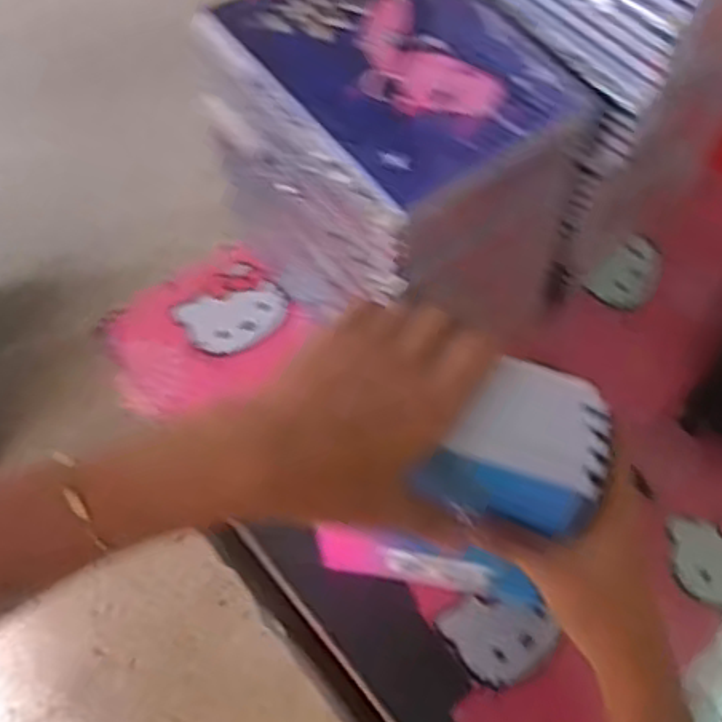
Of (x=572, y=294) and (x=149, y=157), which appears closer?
(x=572, y=294)

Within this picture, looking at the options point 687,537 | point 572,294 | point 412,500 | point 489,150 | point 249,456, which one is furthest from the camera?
point 572,294

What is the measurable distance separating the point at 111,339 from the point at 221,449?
36.2 centimetres

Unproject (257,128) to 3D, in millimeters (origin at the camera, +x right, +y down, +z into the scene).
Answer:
(-61, -143, 555)

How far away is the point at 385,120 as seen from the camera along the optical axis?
505mm

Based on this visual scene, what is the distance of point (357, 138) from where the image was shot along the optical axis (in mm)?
496

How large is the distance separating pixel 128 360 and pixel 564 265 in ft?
1.113

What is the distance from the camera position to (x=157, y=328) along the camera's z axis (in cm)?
72.0

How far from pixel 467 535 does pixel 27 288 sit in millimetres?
1531

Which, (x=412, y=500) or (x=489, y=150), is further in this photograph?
(x=489, y=150)

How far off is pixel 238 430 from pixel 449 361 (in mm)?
114

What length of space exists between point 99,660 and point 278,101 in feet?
3.961

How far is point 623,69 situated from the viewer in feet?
1.692

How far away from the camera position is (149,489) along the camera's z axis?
375 mm

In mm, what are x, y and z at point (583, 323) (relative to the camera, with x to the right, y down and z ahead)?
(175, -30, 681)

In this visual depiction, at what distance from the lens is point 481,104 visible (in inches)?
20.04

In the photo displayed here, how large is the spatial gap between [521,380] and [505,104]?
0.568 feet

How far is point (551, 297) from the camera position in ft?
2.249

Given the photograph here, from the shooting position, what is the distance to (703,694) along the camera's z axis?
56.3 cm

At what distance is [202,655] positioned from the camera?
1.489 meters

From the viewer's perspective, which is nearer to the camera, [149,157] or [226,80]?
[226,80]

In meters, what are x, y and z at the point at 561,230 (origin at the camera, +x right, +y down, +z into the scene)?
(0.143, -0.093, 0.620)

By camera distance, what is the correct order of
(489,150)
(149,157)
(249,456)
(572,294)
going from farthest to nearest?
(149,157) → (572,294) → (489,150) → (249,456)
